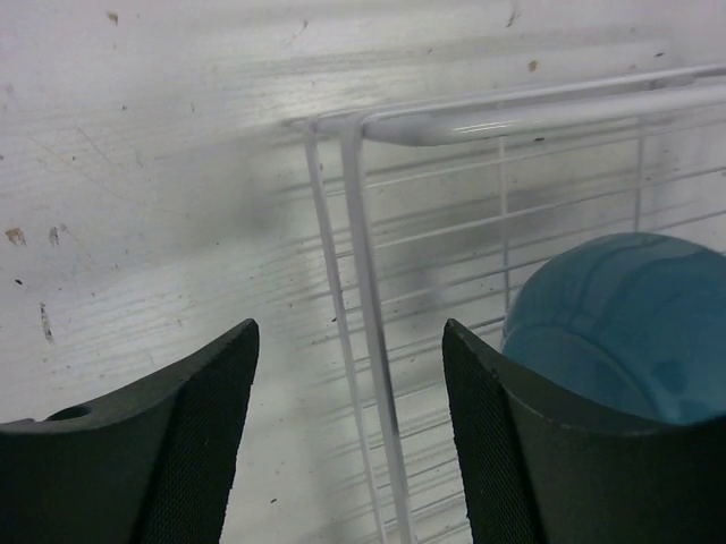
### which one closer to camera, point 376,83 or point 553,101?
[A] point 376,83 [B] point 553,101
A

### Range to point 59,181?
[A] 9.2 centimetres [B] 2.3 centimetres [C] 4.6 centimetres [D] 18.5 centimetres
D

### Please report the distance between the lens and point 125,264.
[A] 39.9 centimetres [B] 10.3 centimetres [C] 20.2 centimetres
C

